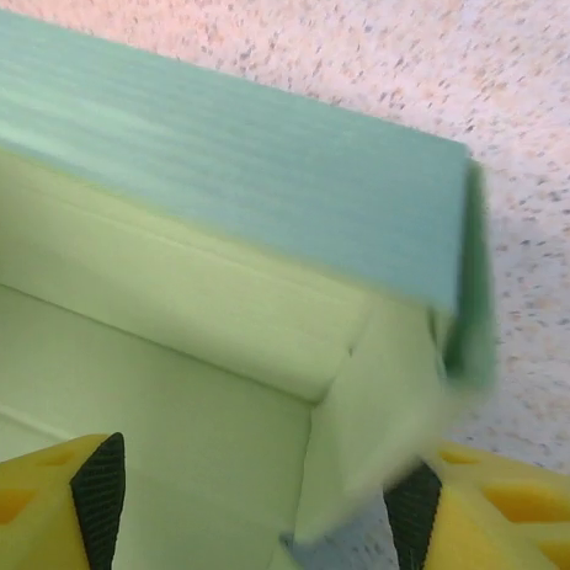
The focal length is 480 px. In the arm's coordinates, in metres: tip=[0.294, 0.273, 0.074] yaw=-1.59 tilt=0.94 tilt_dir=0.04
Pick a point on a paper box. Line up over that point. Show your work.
Paper box: pixel (229, 271)
Spot straight below the gripper: (268, 482)
Gap right in the image ~ -0.006 m
Gap up in the image ~ 0.044 m
Image right, in the arm's axes = (cos(yaw), sin(yaw)) = (cos(-1.59), sin(-1.59)) = (-0.019, -1.000)
Image up, in the arm's axes = (-sin(yaw), cos(yaw)) = (1.000, -0.019)
Move = gap right * image right + gap up * image up = -0.006 * (-0.019, -1.000) + 0.044 * (1.000, -0.019) = (0.044, 0.005) m
Target = tip + move = (0.294, 0.273) + (0.044, 0.005) = (0.338, 0.278) m
Distance to move = sqrt(0.044**2 + 0.005**2) = 0.044 m
Lined up to begin with (within 0.02 m)? 0.044 >= 0.02, so no
